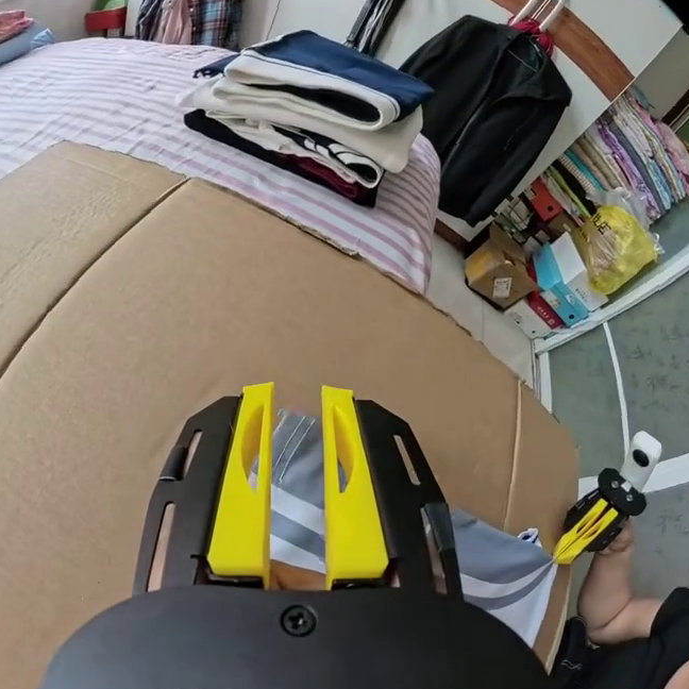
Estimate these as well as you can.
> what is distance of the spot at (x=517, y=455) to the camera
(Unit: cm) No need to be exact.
36 cm
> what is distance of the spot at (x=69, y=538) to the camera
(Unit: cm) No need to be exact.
12 cm
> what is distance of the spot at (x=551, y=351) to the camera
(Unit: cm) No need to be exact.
191 cm
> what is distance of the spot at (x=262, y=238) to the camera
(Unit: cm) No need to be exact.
33 cm
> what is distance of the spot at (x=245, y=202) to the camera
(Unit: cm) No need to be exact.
35 cm
